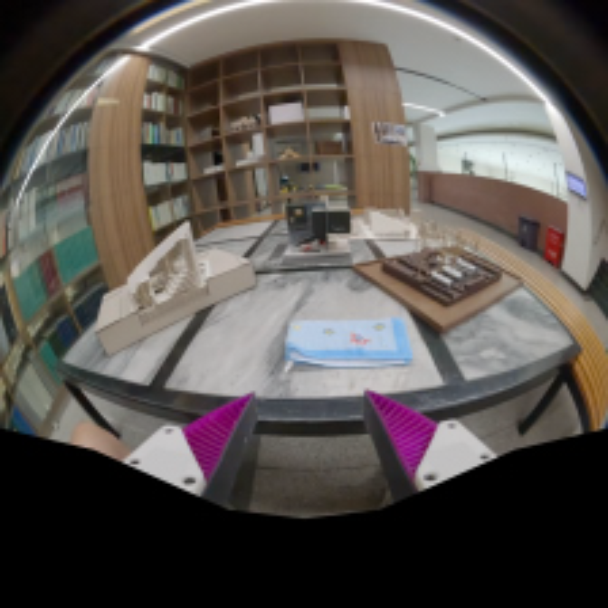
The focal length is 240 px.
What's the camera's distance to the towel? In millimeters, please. 467 mm
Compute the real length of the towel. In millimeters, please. 250 mm
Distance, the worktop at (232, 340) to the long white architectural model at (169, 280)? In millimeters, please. 322 mm
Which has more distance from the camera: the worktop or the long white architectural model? The long white architectural model
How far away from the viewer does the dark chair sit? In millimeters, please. 912 mm
